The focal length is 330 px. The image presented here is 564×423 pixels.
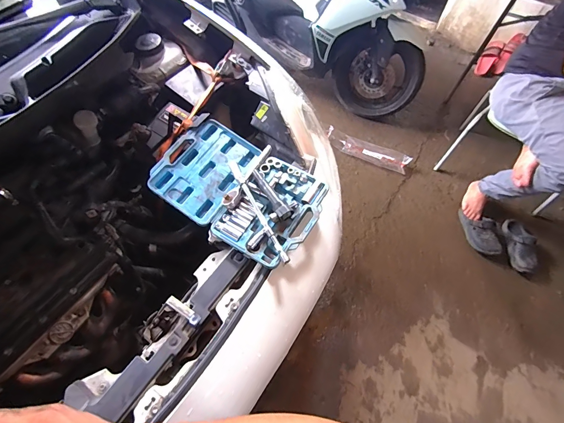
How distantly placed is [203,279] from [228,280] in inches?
2.51

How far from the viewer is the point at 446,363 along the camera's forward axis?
1369 millimetres

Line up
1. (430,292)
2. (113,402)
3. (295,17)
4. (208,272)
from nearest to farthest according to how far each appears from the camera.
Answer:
(113,402) → (208,272) → (430,292) → (295,17)

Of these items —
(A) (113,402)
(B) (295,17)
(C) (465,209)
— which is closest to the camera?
(A) (113,402)

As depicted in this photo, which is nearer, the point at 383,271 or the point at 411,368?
the point at 411,368

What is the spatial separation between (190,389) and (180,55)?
92.9 centimetres

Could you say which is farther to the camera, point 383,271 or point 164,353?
point 383,271

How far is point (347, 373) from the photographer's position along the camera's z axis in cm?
131.3

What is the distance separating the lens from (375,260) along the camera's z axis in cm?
160.2

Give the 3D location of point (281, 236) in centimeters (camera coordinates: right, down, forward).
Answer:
(-0.2, 5.5, 70.3)

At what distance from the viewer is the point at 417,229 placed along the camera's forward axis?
67.08 inches

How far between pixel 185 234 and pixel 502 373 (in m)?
1.381

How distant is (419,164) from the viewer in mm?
1934

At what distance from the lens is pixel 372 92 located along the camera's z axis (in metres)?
1.979

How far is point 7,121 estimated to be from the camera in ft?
2.021

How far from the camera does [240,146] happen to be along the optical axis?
0.818 m

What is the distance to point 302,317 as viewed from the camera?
735 millimetres

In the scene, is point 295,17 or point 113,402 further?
point 295,17

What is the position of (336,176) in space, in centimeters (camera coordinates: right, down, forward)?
(16.1, -10.3, 98.7)

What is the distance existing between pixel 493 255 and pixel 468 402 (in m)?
0.672

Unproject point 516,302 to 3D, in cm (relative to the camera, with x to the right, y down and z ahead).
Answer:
(103.7, 40.4, 152.8)

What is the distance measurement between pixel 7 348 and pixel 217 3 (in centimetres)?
207.6

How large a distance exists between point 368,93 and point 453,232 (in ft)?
3.035
